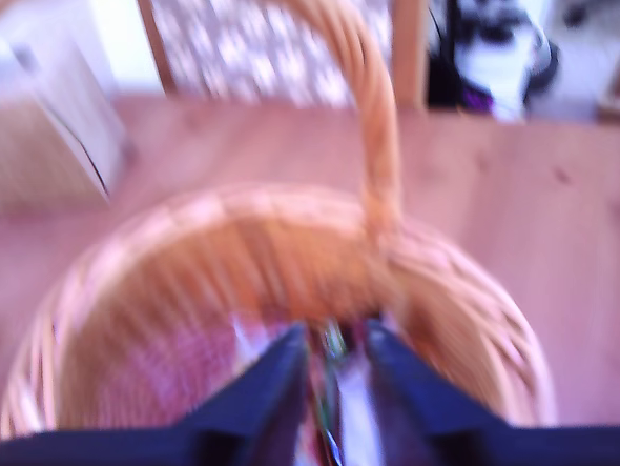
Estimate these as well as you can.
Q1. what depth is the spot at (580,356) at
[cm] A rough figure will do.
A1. 30

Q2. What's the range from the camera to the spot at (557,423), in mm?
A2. 275

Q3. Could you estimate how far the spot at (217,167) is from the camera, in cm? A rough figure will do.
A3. 45

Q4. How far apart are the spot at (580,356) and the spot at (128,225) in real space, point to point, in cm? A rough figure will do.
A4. 36

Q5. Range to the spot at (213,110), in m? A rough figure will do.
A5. 0.50

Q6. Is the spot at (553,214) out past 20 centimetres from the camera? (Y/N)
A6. Y

